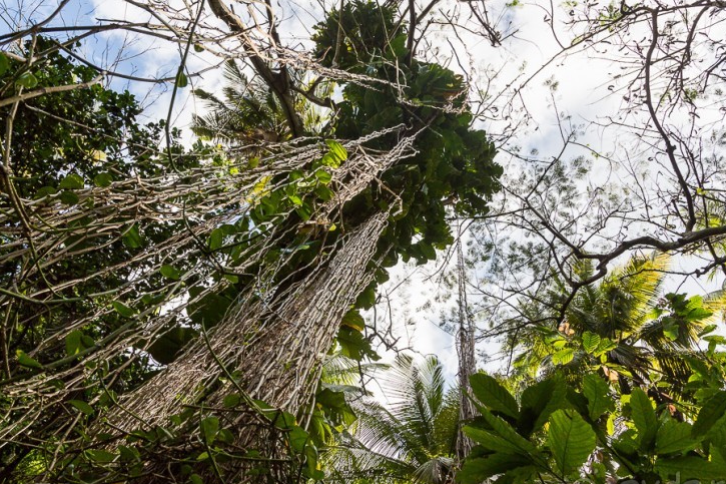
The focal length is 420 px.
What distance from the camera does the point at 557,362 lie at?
2.09 meters

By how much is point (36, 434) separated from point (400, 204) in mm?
2172

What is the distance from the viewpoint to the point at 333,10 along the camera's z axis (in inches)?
133

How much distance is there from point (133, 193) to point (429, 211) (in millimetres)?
2341

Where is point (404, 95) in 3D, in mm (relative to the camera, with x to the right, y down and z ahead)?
(322, -1156, 3358)

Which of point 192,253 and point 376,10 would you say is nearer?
point 192,253

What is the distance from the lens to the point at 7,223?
1.36 m

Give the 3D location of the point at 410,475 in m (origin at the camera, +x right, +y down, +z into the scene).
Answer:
(0.65, 3.23, 5.75)

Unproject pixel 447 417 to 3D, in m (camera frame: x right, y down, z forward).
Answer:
(1.21, 2.54, 6.06)

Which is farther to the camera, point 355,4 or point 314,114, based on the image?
point 314,114

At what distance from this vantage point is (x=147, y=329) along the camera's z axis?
138 centimetres

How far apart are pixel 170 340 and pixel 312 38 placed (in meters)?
2.73

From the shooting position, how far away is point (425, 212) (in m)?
3.33

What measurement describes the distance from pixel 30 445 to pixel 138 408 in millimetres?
444

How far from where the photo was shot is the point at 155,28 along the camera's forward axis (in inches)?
45.3

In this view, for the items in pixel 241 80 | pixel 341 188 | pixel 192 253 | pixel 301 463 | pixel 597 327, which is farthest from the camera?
pixel 597 327

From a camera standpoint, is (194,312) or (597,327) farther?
(597,327)

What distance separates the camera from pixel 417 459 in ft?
20.1

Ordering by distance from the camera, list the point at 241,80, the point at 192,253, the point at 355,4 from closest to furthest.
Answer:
the point at 192,253 < the point at 355,4 < the point at 241,80

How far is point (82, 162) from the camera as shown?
8.63 ft

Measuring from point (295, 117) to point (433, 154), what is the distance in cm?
110

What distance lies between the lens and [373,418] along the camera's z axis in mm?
6188

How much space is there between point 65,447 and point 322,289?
1.06m
